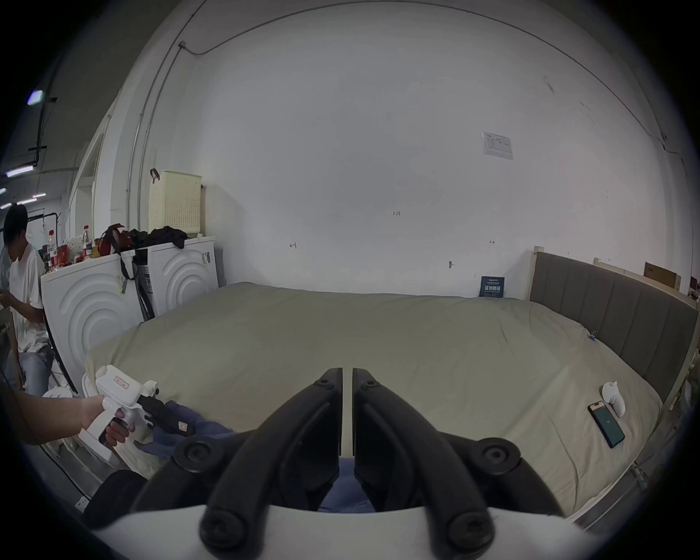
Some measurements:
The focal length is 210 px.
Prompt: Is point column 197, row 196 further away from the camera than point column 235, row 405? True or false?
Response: True

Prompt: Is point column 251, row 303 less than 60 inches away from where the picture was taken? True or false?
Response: True

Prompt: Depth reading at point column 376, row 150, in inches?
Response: 41.7 inches

